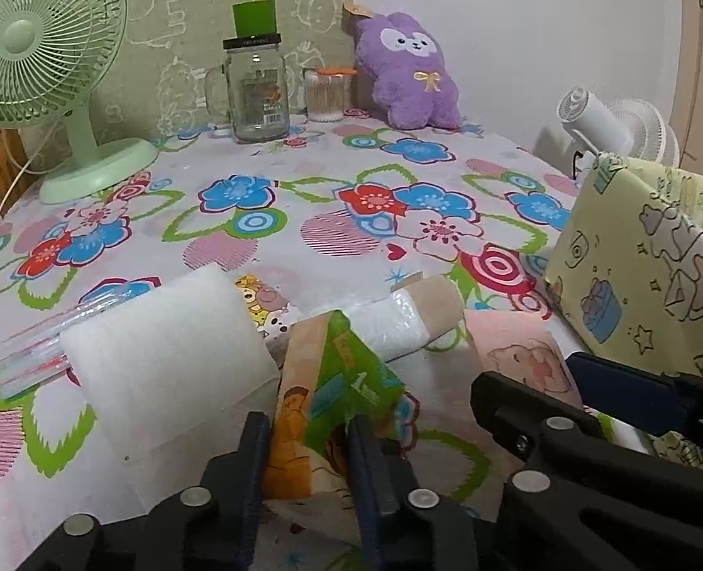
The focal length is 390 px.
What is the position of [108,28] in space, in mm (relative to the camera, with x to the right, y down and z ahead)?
(-226, -267, 265)

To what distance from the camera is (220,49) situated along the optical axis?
481mm

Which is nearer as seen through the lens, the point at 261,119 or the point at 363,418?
the point at 363,418

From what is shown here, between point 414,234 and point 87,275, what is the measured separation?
0.799 ft

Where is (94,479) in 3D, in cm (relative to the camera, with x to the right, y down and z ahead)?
(-10.9, 8.2, 12.4)

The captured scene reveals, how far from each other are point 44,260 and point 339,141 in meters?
0.350

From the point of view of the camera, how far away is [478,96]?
0.671 meters

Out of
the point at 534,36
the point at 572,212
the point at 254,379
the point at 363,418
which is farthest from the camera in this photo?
the point at 534,36

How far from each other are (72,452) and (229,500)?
12.2 centimetres

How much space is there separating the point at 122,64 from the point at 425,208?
0.488m

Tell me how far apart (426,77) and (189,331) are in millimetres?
502

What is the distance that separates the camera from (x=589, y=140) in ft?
2.045

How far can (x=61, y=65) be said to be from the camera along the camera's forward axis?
0.828ft

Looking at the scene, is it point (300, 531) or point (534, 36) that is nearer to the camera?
point (300, 531)

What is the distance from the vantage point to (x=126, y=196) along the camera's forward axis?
347 mm

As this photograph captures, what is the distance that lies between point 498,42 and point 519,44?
0.184ft

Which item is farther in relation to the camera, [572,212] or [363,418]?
[572,212]

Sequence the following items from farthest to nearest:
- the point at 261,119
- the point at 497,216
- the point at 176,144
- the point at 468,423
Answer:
the point at 176,144 → the point at 261,119 → the point at 497,216 → the point at 468,423

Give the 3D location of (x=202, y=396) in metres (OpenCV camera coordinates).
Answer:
(-0.050, 0.037, 0.119)

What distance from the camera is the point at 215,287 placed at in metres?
0.140

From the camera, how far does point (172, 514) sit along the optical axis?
0.062 meters

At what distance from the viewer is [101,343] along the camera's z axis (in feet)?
0.368

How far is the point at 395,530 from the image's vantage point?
0.067 metres
